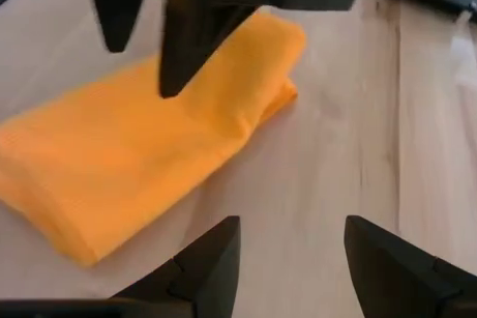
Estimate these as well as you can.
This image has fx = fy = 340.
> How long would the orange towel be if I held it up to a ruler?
207 millimetres
